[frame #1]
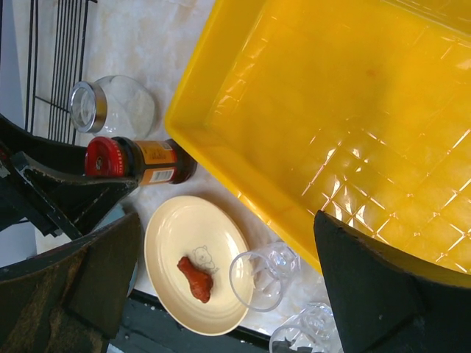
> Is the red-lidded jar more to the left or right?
left
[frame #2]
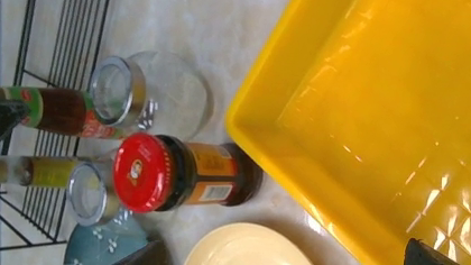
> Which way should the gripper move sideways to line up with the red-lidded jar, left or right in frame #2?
left
